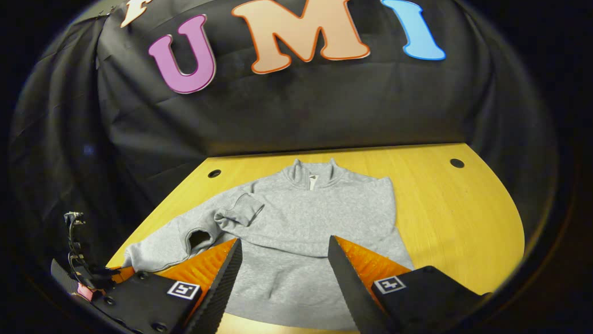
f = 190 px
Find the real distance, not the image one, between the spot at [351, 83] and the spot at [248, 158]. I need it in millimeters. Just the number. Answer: 479
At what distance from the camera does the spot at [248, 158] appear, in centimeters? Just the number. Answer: 69.6
